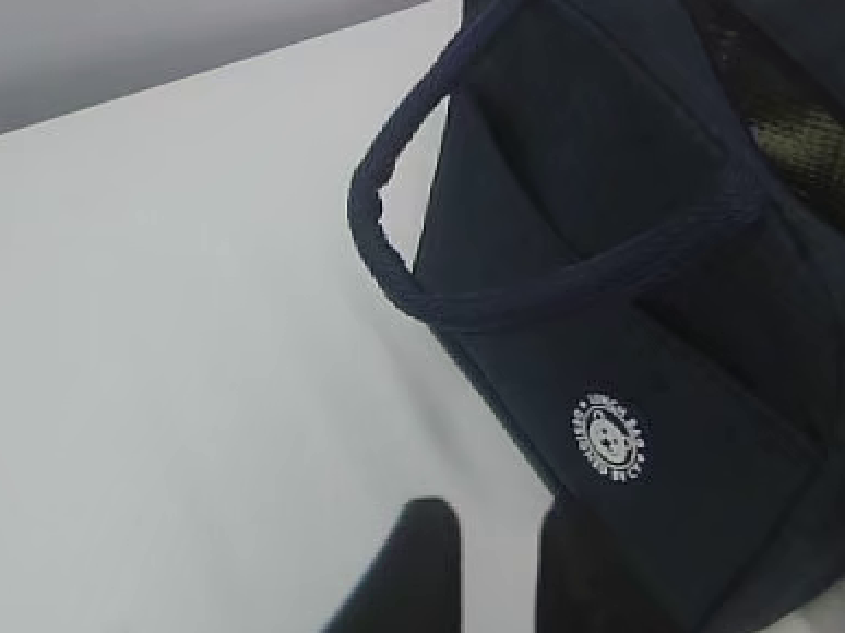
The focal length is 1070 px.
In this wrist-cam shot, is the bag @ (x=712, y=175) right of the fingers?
yes

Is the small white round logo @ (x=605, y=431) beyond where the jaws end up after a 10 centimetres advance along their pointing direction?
yes

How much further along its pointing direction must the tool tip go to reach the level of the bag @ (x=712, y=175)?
About 18.3 centimetres, forward only.

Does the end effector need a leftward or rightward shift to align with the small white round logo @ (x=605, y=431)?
For the small white round logo @ (x=605, y=431), it's right.

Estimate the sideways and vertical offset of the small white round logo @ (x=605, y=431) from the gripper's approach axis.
To line the gripper up with the small white round logo @ (x=605, y=431) in its own frame, it should move 3.9 centimetres right and 10.1 centimetres down.

